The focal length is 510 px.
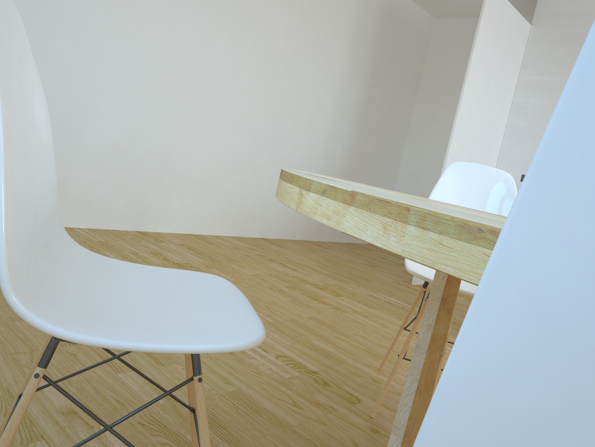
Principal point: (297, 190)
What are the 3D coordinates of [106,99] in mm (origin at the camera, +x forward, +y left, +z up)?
(3340, 1244, 591)

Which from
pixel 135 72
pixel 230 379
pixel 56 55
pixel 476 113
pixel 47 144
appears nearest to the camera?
pixel 47 144

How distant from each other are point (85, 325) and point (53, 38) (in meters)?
2.80

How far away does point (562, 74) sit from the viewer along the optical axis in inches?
174

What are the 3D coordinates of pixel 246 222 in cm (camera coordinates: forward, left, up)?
(447, 44, -27)

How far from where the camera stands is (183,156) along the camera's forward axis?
3.86m

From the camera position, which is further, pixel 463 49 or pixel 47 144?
pixel 463 49

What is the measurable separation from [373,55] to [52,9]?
10.4 feet

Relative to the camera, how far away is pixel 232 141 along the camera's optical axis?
4.17 metres

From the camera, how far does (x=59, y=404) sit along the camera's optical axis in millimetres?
1334

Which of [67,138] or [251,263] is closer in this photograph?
[67,138]

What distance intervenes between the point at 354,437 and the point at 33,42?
273cm

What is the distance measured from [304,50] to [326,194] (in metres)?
3.89

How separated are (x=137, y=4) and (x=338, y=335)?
2.46m

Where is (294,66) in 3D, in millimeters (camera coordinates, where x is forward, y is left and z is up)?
(4496, 28, 1085)

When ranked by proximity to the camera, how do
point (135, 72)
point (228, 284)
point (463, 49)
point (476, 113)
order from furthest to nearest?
1. point (463, 49)
2. point (476, 113)
3. point (135, 72)
4. point (228, 284)

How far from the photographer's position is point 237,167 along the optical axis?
14.0 feet

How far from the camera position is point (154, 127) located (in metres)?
3.63

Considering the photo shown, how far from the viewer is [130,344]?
0.67 metres

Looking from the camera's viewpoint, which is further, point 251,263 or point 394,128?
point 394,128

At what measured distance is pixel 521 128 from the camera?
15.1ft

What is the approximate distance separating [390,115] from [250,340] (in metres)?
5.19

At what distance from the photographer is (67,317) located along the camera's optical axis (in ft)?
2.41
